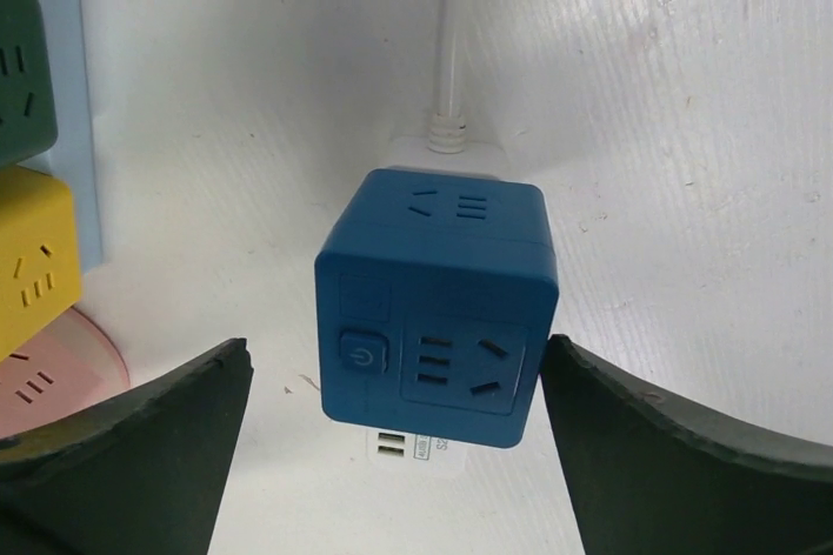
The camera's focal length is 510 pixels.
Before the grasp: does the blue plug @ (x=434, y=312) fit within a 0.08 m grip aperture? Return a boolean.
True
